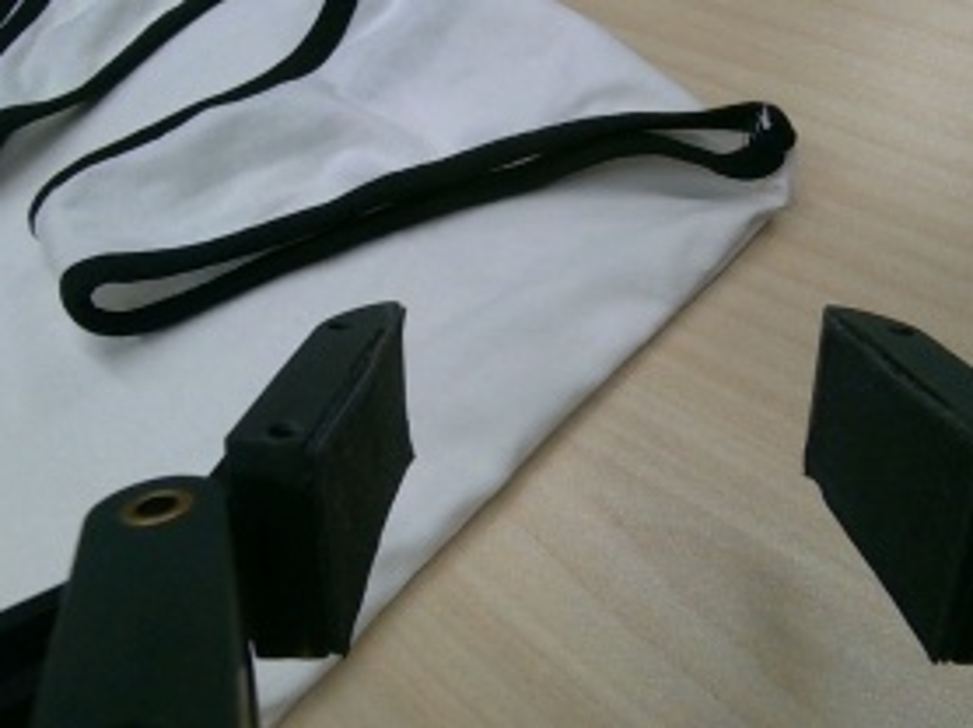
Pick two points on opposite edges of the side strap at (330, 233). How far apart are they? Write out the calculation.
Actual size: about 17.6 cm
Endpoints: (66, 301), (785, 119)
Size in the image = sqrt((785 - 66)^2 + (301 - 119)^2) = 742 px
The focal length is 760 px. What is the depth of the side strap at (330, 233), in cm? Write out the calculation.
Distance from the camera = focal length * actual size / size in the image = 760 * 17.6 / 742 = 18.0 cm
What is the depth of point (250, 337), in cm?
18.6
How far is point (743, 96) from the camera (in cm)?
20.8
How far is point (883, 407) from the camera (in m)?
0.09
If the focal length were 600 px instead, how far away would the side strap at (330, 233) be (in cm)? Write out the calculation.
Distance from the camera = focal length * actual size / size in the image = 600 * 17.6 / 742 = 14.2 cm
